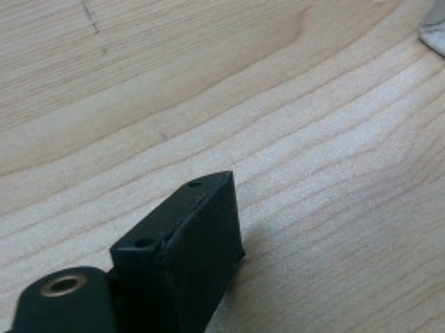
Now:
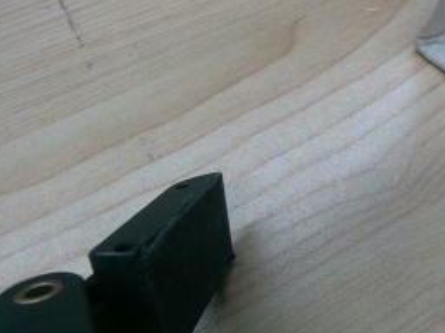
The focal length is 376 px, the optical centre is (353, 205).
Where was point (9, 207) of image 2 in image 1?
[29, 182]
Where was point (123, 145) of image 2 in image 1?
[137, 125]
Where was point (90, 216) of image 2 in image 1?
[106, 191]
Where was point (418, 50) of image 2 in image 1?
[420, 38]
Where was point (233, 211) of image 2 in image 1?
[243, 187]
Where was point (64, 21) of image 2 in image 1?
[81, 9]
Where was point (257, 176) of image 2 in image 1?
[266, 155]
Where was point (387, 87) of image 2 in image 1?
[390, 72]
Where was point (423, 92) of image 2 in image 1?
[425, 77]
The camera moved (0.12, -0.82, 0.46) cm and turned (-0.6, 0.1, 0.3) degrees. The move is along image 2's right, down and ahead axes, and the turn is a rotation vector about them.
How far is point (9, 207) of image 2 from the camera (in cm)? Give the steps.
In image 1: (29, 182)
Lens distortion: small
With the camera's turn undone = (29, 182) rotated by (0.6, -0.1, -0.3) degrees = (28, 180)
Shift in y = 180 - 207 = -27 px
Pixels from centre = 180 - 205 = -25 px
Depth = (focal length * move down - pixels from centre * move ahead) / shift = (376 * (-0.82) - (-25) * 0.46) / (-27) = (-308.32 - (-11.5)) / (-27) = -296.82 / (-27) = 11.0 cm
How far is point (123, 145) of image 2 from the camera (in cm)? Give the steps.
In image 1: (137, 125)
Lens distortion: small
With the camera's turn undone = (137, 125) rotated by (0.6, -0.1, -0.3) degrees = (135, 122)
Shift in y = 122 - 145 = -23 px
Pixels from centre = 122 - 205 = -83 px
Depth = (focal length * move down - pixels from centre * move ahead) / shift = (376 * (-0.82) - (-83) * 0.46) / (-23) = (-308.32 - (-38.18)) / (-23) = -270.14 / (-23) = 11.7 cm
